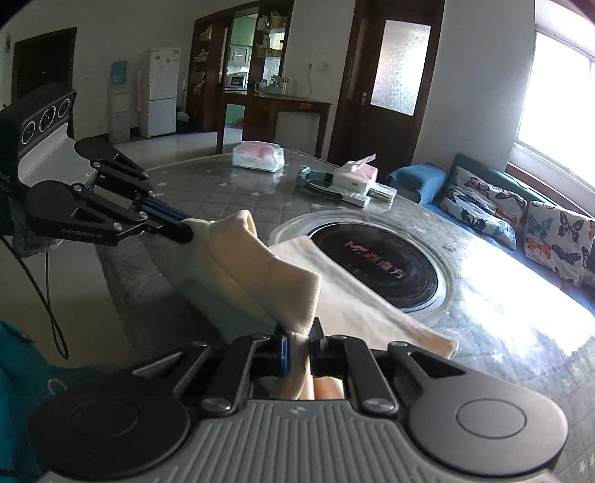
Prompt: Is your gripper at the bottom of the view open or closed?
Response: It is closed on the pale cloth.

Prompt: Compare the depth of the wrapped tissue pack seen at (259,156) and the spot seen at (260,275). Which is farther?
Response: the wrapped tissue pack

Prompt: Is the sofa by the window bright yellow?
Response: No, it's blue.

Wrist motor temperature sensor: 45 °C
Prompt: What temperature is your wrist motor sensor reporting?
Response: My wrist motor sensor reads 45 °C.

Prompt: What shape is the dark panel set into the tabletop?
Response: The dark panel is round.

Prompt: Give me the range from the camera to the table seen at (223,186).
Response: ~59.4 cm

